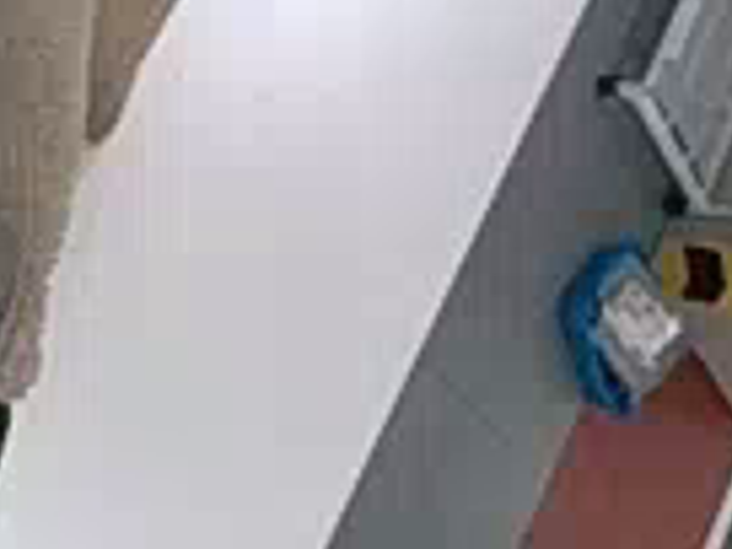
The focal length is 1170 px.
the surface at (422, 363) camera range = 6.3 feet
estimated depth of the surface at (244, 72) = 1.6 feet
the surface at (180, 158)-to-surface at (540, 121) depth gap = 5.2 feet
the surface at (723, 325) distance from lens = 8.1 feet
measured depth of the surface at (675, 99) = 7.4 feet
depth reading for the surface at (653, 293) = 7.3 feet
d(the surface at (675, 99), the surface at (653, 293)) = 1.2 feet
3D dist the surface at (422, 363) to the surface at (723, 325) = 2.8 feet
